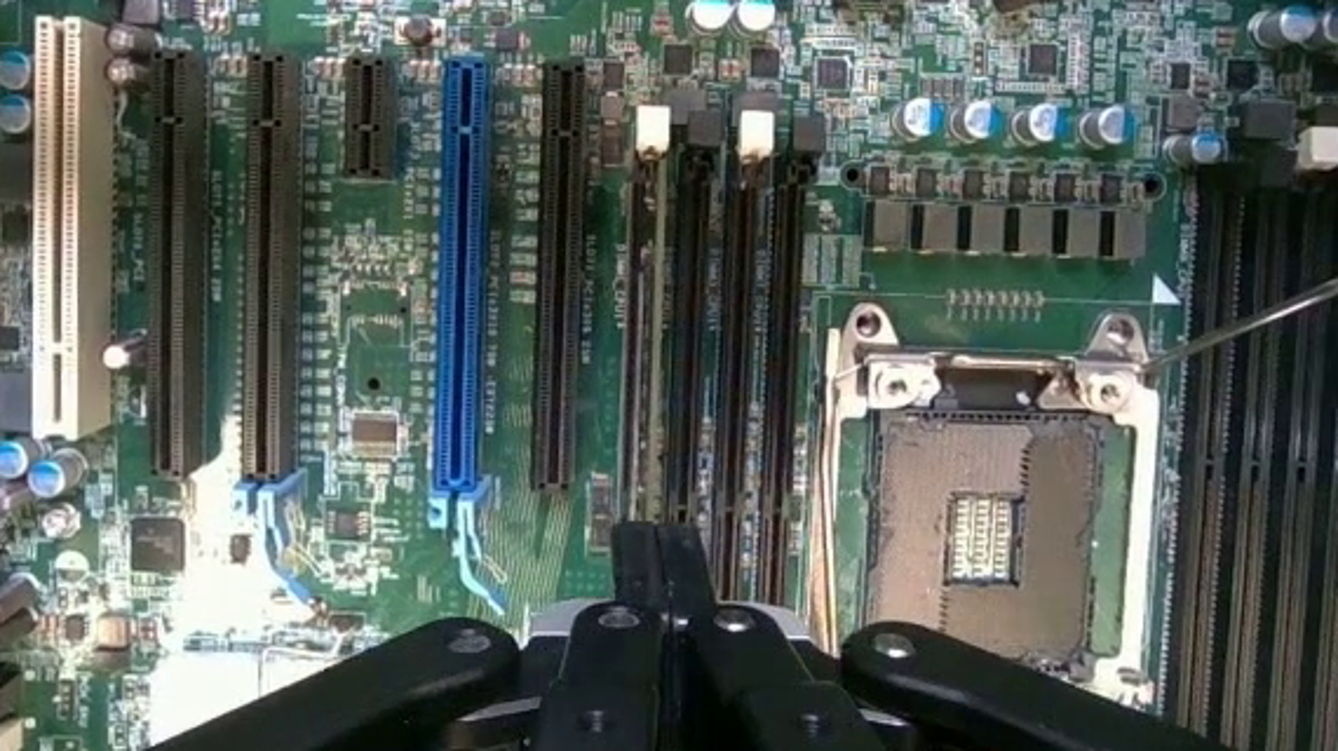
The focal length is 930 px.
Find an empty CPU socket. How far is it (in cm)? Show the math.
Location: (984, 529)
Edges: (873, 528), (1089, 540)
Apparent size = √((1089 - 873)² + (540 - 528)²) = 216 px
True size ≈ 4.9 cm
Distance = focal length × true size / apparent size = 930 × 4.9 / 216 = 21.1 cm
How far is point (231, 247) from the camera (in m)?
0.201
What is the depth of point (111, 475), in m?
0.203
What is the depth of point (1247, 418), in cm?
20.1
